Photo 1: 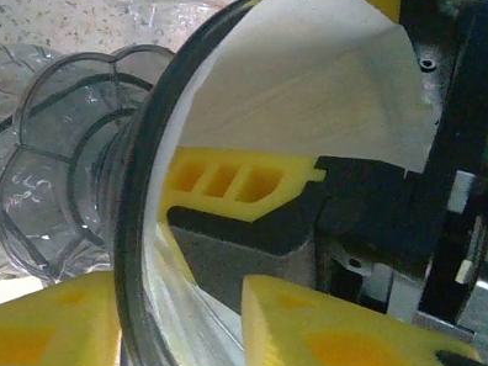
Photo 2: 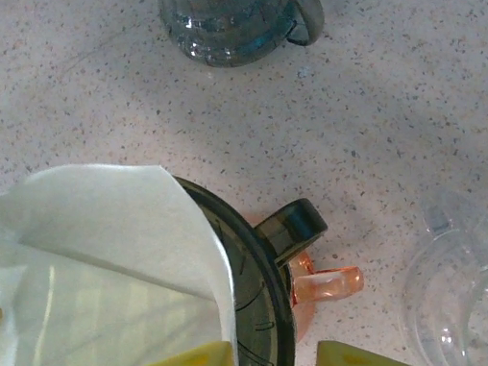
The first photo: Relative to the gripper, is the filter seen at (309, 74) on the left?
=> No.
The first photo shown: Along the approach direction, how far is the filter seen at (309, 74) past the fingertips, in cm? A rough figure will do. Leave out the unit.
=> 6
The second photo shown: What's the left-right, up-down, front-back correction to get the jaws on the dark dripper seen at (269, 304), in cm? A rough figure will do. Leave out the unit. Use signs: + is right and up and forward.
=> 0, 0, 2
